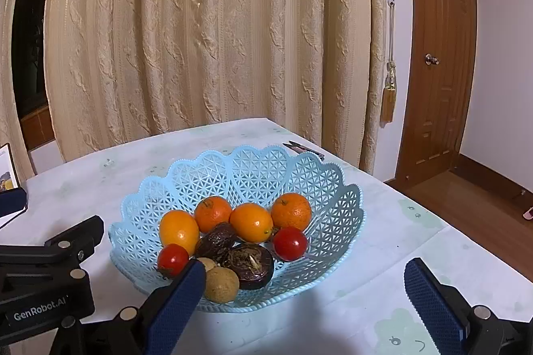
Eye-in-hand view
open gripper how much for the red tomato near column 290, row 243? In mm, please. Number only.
28
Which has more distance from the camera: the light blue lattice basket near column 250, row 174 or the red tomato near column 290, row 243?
light blue lattice basket
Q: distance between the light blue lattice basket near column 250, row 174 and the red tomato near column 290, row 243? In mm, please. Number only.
119
